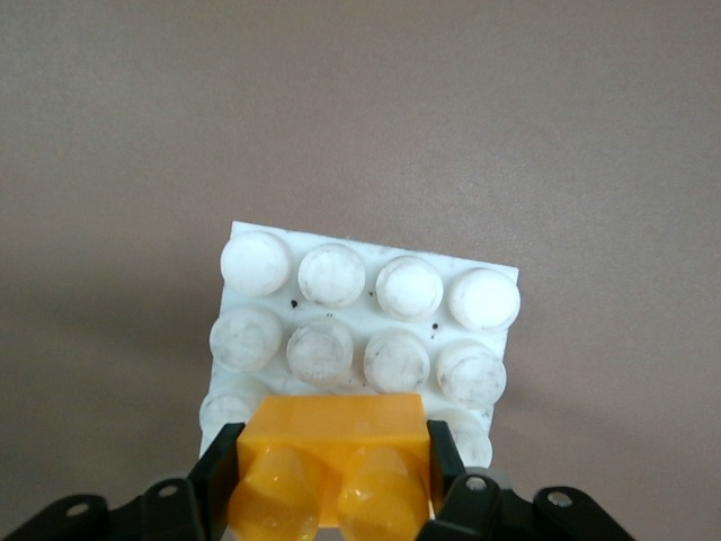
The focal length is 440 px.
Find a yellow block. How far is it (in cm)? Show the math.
Position in the image: (327, 461)
Edge pixels: (239, 467), (428, 467)
Apparent size = 428 - 239 = 189 px
Actual size: about 5.9 cm
Depth = focal length * actual size / apparent size = 440 * 5.9 / 189 = 13.7 cm
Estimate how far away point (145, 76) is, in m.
0.190
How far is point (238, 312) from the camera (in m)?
0.174
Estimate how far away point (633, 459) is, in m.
0.200
